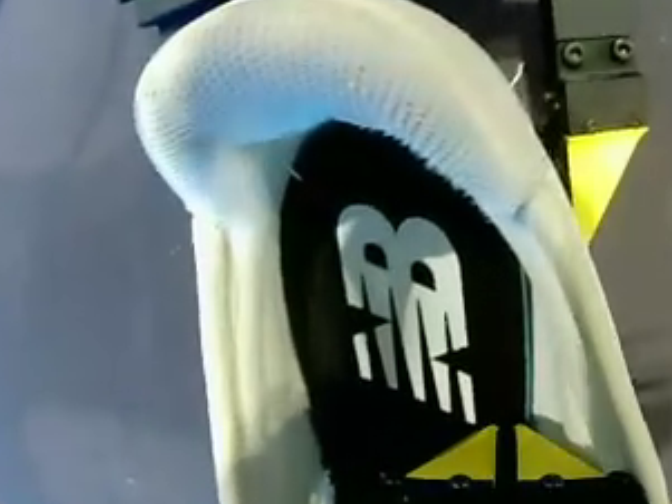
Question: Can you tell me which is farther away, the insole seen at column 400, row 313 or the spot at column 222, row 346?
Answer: the insole seen at column 400, row 313

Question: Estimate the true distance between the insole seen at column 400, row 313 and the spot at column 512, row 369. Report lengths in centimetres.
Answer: 3.0 cm

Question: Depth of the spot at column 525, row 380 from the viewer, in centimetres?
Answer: 10.3 cm

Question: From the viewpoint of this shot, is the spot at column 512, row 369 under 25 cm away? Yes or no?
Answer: yes

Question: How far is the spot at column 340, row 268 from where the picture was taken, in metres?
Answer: 0.112 m

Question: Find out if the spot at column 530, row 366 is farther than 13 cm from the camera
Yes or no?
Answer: no

